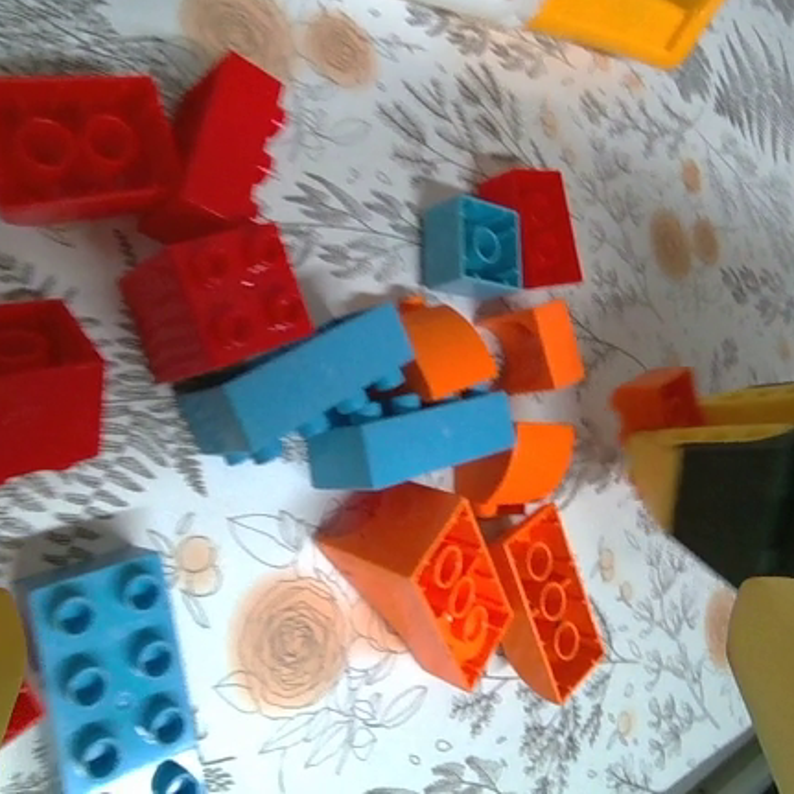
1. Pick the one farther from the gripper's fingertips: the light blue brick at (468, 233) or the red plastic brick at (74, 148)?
light blue brick
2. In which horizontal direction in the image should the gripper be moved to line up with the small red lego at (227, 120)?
left
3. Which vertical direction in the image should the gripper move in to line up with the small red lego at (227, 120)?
up
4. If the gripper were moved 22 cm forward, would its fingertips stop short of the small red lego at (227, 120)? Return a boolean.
False
